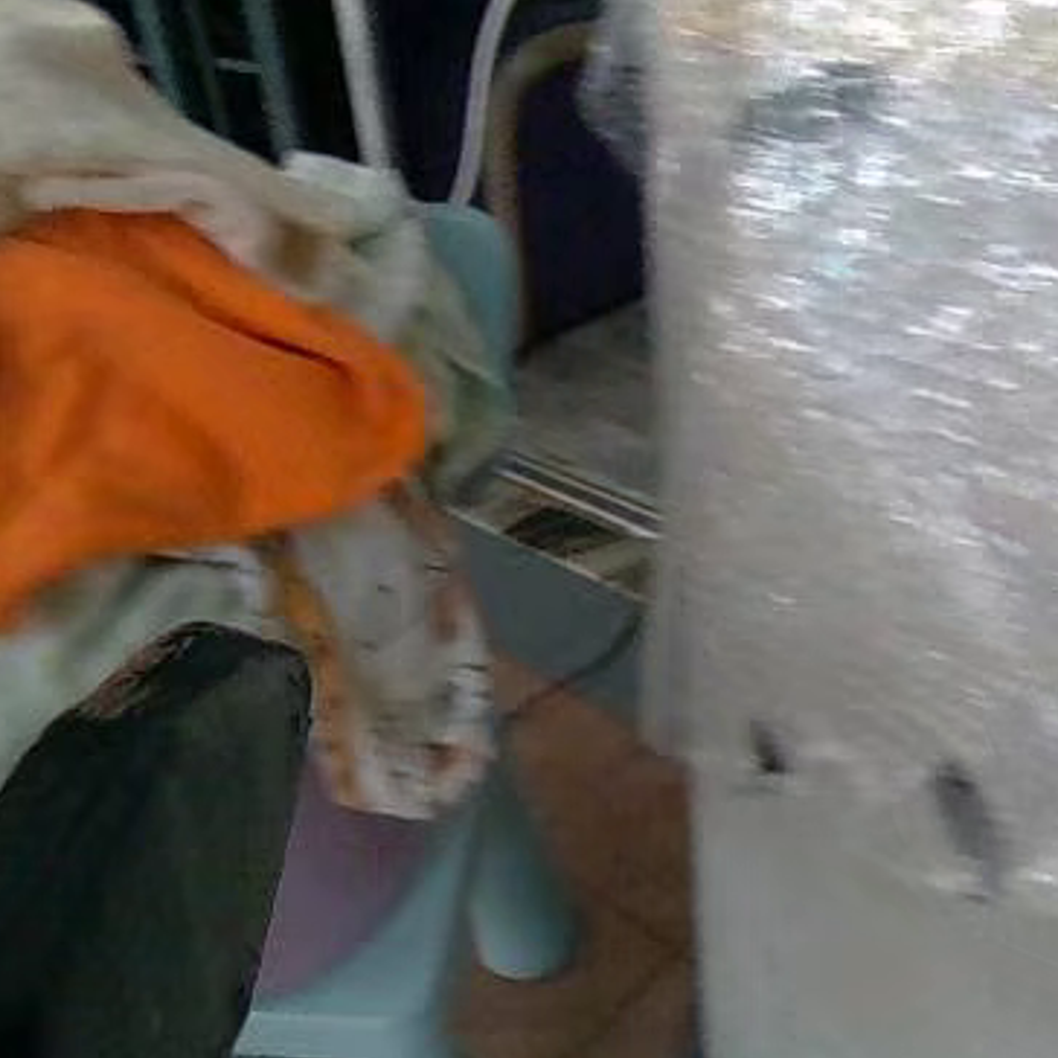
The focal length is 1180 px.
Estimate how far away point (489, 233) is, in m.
0.565
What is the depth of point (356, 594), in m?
0.449
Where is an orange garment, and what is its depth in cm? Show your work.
Position in the image: (155, 399)
Edges: (51, 212), (169, 547)
Size in pixels = √((169 - 51)² + (547 - 212)²) = 355 px
True size ≈ 11.6 cm
Distance from the camera = focal length × true size / size in pixels = 1180 × 11.6 / 355 = 38.6 cm
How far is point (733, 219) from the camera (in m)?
0.365
